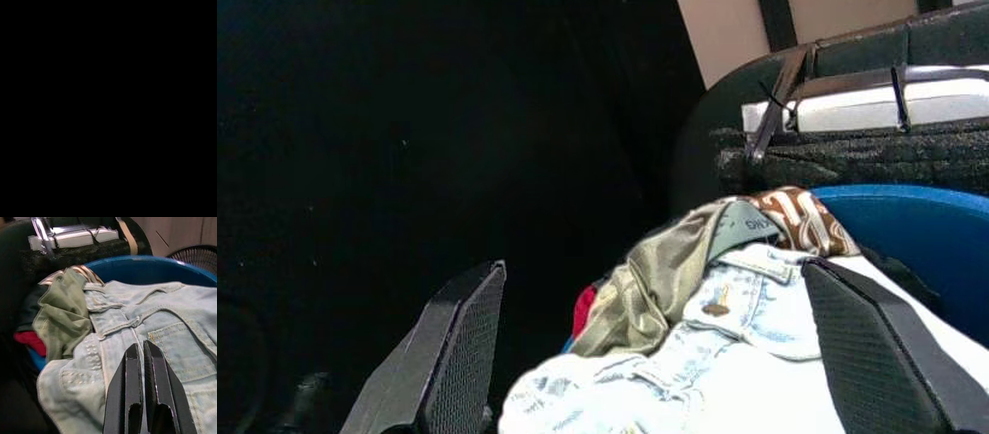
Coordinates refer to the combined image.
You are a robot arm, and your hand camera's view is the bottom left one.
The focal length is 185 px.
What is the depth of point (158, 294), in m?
0.303
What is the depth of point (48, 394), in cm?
16.4
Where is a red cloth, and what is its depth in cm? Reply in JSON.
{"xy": [30, 343], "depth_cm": 21.6}
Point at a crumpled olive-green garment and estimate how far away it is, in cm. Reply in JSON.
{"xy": [59, 314], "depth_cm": 23.3}
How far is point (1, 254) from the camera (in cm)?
36.6
